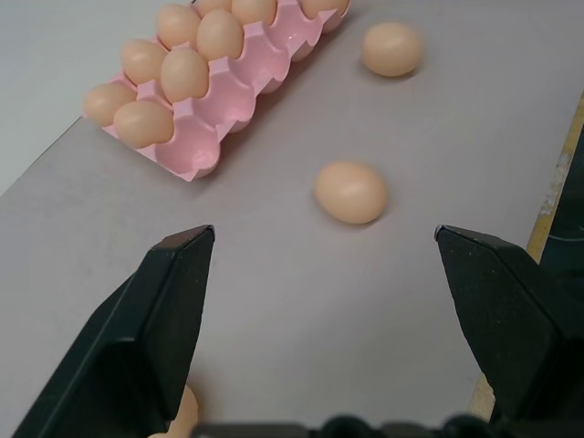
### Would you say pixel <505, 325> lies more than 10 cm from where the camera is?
No

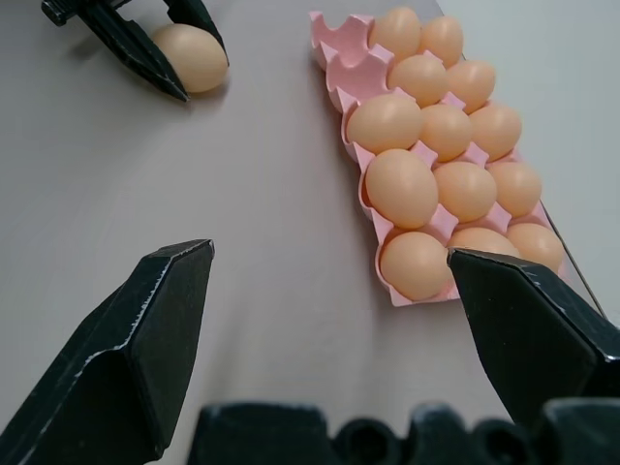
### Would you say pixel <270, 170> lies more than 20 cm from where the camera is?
Yes

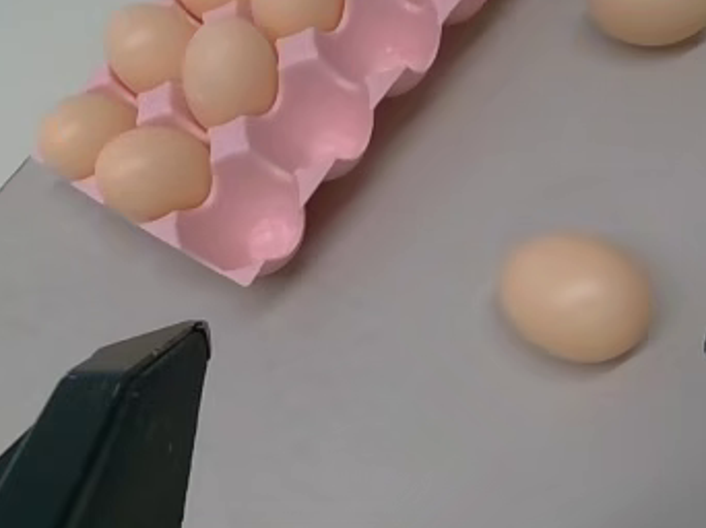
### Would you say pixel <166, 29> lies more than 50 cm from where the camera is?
No

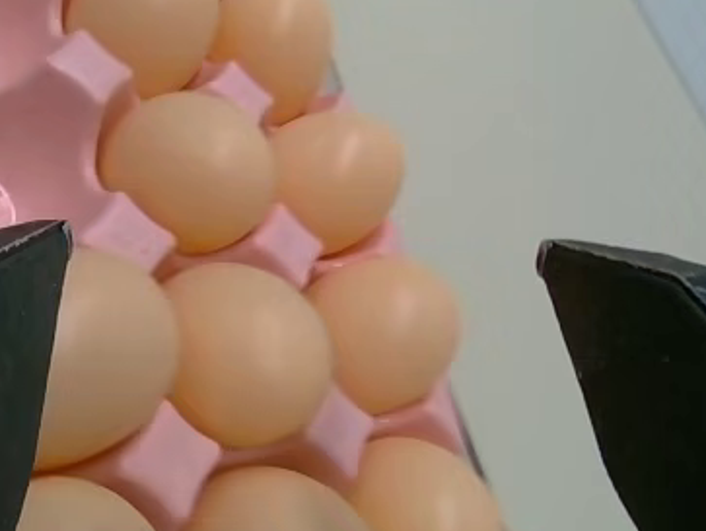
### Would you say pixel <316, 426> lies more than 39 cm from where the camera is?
No

